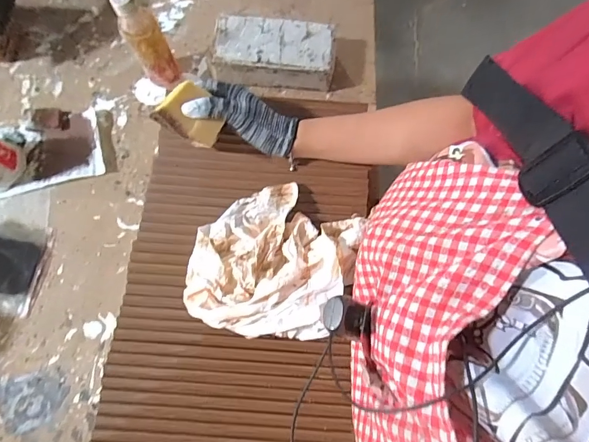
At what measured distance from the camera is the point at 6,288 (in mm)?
552

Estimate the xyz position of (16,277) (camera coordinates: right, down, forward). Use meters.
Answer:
(-0.416, 0.085, 0.558)

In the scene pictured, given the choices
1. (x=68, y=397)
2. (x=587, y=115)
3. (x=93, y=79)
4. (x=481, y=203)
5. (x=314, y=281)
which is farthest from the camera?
(x=93, y=79)

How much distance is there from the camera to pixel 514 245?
0.597 feet

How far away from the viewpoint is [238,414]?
0.416 metres

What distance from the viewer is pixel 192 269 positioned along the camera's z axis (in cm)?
43.2

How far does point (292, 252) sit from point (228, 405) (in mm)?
187

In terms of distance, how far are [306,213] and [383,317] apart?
0.881ft

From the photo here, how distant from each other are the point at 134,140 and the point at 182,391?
0.423 meters

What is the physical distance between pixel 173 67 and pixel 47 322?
45.5cm

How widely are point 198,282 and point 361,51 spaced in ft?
1.752

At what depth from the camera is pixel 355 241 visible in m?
0.434

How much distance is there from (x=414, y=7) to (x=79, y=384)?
225.0 centimetres

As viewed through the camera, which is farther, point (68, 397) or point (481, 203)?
point (68, 397)

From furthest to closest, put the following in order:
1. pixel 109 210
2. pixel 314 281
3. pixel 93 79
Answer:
pixel 93 79 > pixel 109 210 > pixel 314 281

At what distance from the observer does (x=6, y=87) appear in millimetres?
661

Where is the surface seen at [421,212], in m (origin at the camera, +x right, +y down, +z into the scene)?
(0.085, -0.006, 0.241)

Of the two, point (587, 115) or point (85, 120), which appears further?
point (85, 120)

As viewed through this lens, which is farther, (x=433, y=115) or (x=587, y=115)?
(x=433, y=115)

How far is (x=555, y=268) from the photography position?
175 mm

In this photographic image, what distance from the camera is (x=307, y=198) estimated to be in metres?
0.488

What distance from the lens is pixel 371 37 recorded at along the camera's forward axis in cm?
69.5

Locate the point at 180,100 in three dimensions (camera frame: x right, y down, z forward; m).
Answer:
(-0.131, -0.140, 0.421)
